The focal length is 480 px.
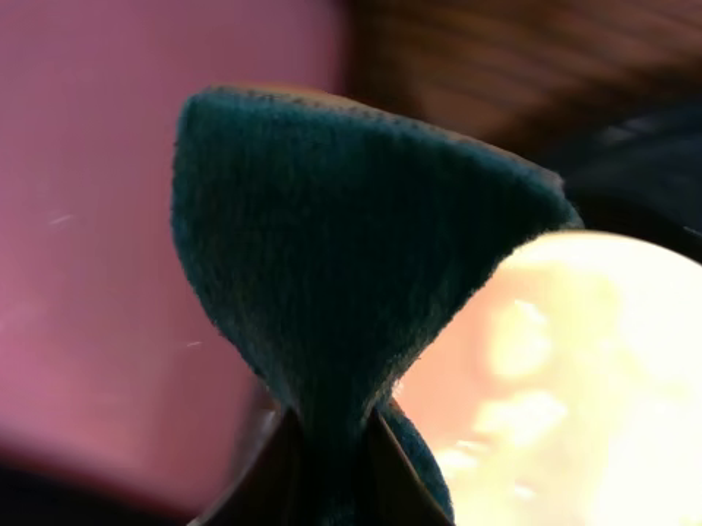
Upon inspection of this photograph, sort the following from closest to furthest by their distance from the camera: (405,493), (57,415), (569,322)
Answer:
(405,493) < (569,322) < (57,415)

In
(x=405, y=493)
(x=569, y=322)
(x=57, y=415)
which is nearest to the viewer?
(x=405, y=493)

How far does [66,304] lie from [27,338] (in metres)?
0.028

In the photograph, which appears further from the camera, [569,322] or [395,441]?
[569,322]

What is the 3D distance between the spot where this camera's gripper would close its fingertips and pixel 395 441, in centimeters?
2.2

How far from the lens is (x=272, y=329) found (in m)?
0.077

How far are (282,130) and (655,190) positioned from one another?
18.2cm

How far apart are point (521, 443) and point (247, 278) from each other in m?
0.188

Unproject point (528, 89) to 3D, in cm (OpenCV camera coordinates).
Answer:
(7.2, -7.0, 19.5)

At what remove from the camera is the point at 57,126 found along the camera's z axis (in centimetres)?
20.2

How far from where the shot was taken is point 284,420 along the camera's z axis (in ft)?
0.275

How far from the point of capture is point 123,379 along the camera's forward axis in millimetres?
223

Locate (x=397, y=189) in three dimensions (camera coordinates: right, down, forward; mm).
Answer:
(7, -12, 75)

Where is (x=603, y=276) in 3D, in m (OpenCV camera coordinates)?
(0.106, 0.006, 0.203)

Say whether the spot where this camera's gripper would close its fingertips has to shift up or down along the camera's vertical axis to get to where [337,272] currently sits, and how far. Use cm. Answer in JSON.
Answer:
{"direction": "up", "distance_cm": 3.2}

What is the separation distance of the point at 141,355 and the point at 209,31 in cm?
14.8

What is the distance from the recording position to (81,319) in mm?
219

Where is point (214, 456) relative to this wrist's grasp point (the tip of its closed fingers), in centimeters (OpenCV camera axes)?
(-6.2, 6.1, 13.4)

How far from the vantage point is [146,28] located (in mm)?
193

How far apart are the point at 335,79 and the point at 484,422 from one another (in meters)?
0.164

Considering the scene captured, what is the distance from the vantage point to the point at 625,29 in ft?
0.622

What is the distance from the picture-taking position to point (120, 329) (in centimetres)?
21.9

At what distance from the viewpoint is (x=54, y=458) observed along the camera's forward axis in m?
0.233

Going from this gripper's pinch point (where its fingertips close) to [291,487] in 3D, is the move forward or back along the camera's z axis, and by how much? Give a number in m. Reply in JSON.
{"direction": "back", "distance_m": 0.032}

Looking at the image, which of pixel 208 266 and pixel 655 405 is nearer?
pixel 208 266

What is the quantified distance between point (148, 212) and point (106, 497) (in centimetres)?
15.0

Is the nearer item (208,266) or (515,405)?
(208,266)
